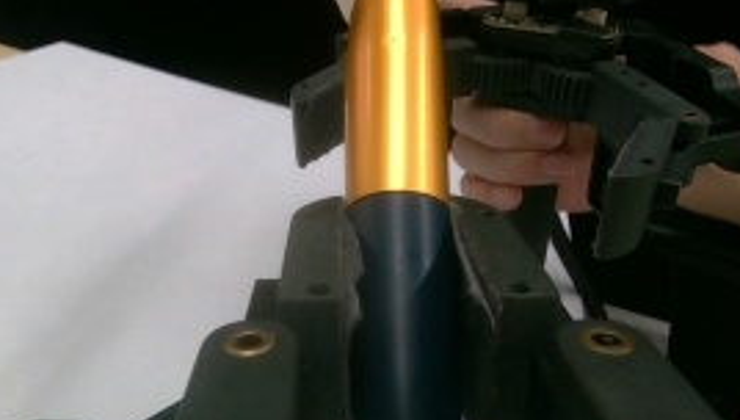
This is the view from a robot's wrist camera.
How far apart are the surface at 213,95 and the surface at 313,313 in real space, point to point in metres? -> 0.513
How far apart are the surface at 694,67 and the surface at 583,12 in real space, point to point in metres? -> 0.047
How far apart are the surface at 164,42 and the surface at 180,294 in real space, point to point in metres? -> 0.924
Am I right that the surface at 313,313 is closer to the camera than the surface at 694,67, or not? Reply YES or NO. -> YES
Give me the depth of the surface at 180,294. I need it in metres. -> 0.295
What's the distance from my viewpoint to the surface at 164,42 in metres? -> 1.097
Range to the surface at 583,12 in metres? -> 0.220
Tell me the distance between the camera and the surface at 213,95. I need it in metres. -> 0.547
